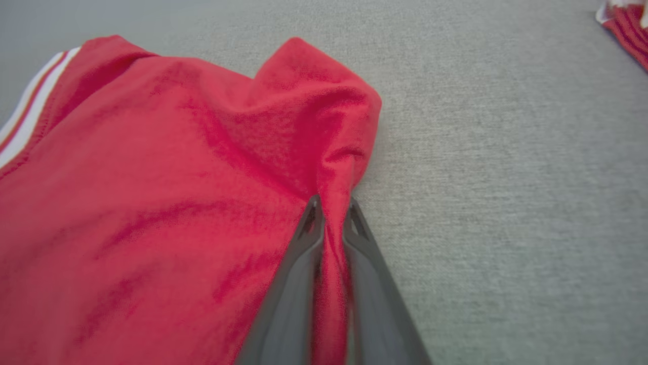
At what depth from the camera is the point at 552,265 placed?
0.084 metres

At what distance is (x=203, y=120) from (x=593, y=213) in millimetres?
166

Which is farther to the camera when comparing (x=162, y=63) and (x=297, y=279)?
(x=162, y=63)

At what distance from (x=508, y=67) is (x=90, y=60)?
0.239 meters

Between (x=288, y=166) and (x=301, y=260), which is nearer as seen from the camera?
(x=301, y=260)

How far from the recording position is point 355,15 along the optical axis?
0.644 feet

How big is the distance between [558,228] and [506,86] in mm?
80

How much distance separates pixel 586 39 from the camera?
0.147 meters

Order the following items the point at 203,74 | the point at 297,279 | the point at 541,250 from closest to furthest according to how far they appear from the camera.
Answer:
the point at 297,279 < the point at 541,250 < the point at 203,74

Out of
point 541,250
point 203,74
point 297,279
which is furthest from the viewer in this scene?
point 203,74

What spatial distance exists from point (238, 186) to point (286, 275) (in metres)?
0.051

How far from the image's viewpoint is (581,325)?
74mm

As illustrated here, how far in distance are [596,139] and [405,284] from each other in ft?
0.365

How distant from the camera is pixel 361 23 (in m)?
0.187

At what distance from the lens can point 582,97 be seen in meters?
0.121

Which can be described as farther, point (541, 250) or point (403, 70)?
point (403, 70)

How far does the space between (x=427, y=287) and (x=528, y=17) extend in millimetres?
203

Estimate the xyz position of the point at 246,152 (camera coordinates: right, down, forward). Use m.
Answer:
(-0.032, -0.012, 0.105)

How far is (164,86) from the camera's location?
0.121m

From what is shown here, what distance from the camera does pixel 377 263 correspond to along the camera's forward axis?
6.7 centimetres

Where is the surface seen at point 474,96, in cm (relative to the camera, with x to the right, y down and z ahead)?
(8.0, -4.4, 12.9)

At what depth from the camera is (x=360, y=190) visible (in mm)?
107

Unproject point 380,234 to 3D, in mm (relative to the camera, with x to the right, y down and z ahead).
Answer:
(23, 21, 97)
